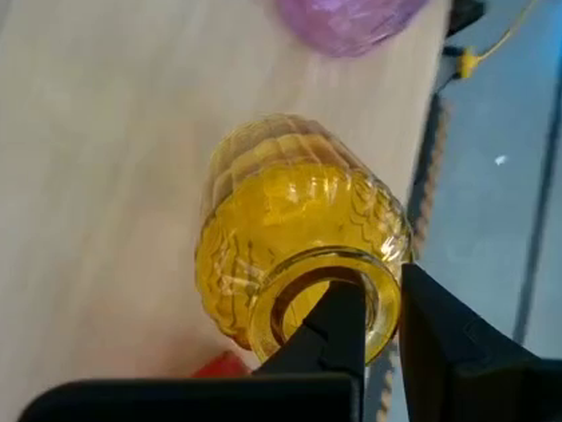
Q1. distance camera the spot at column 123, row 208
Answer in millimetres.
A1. 190

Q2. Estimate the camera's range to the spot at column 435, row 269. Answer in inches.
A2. 56.6

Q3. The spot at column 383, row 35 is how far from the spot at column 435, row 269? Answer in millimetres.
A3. 1361

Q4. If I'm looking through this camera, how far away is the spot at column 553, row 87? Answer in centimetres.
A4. 169.9

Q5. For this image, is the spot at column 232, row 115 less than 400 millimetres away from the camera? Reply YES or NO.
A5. YES

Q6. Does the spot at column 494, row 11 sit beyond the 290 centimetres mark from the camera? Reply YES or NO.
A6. NO

